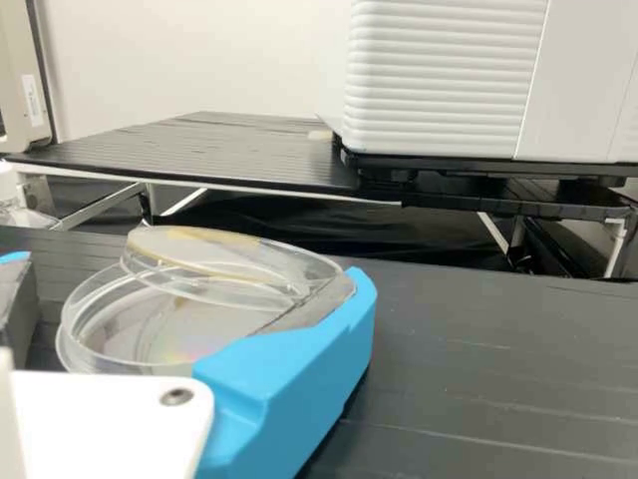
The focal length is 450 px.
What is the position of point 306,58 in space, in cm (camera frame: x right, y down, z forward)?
(-3.1, -47.6, 118.6)

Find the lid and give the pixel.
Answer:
(230, 257)

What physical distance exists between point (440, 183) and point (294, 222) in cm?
52.5

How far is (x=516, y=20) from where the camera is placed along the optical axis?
304 mm

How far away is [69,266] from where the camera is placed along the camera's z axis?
21.7cm

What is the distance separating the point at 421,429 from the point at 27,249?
0.216 metres

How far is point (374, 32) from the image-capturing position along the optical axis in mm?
308

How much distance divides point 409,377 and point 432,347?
0.072ft

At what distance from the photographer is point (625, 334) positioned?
18.4 centimetres

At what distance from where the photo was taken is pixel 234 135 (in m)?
0.757

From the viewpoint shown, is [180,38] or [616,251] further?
[180,38]

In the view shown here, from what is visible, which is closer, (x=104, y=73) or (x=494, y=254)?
(x=494, y=254)

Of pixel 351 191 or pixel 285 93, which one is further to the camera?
pixel 285 93

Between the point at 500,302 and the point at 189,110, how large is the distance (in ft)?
4.045

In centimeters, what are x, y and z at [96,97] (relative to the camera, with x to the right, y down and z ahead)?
(-64.5, -41.2, 131.2)

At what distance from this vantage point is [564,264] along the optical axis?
0.555m

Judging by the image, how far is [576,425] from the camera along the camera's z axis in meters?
0.133

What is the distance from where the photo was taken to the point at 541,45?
311 mm
